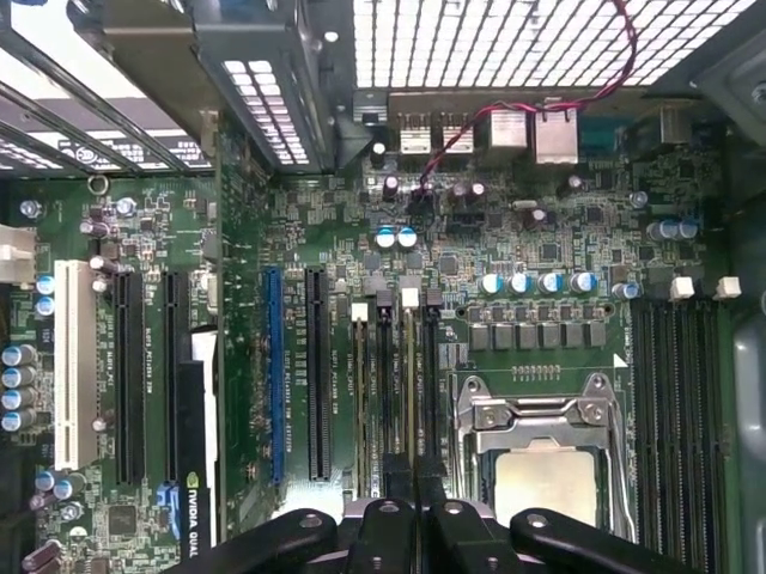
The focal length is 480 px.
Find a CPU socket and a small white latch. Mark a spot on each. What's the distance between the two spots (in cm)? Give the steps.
CPU socket: pixel (542, 478), depth ≈ 20.1 cm
Small white latch: pixel (412, 298), depth ≈ 19.1 cm
Difference across the image ≈ 9.6 cm
Depth difference = 20.1 - 19.1 = 1.0 cm
Straight-line distance = sqrt(difference across the image^2 + depth difference^2) = sqrt(9.6^2 + 1.0^2) = 9.7 cm
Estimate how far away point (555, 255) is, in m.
0.211
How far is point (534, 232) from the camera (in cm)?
21.2
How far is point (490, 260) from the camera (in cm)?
21.1
